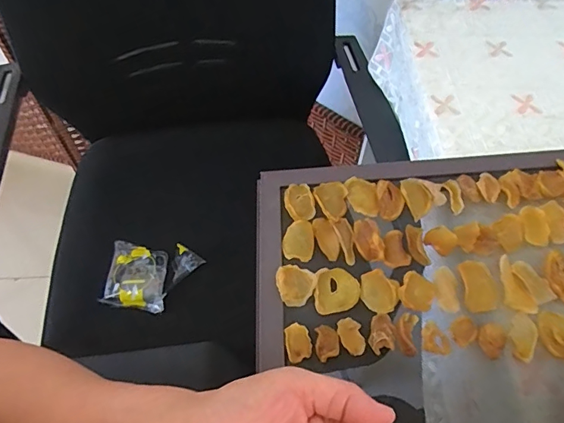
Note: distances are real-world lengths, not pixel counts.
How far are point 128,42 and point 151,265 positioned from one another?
409mm

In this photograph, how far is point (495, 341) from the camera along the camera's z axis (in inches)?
12.26

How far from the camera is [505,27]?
1.708 ft

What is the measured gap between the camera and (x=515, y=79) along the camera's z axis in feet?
1.56

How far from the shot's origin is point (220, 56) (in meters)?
0.85

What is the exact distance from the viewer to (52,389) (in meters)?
0.28

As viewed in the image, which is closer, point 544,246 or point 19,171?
point 544,246

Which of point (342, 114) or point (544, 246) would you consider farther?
point (342, 114)

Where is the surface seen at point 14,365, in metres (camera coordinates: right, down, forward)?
(-0.177, 0.102, 0.300)

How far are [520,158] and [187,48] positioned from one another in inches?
24.69

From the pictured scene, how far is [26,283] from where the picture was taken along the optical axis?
1125mm

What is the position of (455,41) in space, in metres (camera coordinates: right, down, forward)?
(0.194, -0.191, 0.507)

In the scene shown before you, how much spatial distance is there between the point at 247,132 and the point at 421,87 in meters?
0.48

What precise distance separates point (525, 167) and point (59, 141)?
115.9 cm

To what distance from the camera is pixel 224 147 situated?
89.8cm

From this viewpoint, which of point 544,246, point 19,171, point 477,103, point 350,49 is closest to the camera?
point 544,246

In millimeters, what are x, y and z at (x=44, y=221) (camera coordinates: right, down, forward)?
(-708, 29, 1348)

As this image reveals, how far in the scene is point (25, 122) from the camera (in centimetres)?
115.9

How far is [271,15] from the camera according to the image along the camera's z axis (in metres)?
0.82

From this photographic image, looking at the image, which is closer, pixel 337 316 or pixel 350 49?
pixel 337 316

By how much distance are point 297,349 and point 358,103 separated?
1.524 feet

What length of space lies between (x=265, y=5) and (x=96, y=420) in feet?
2.40

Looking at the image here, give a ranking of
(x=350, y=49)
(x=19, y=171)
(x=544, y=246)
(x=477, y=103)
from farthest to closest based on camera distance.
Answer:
1. (x=19, y=171)
2. (x=350, y=49)
3. (x=477, y=103)
4. (x=544, y=246)
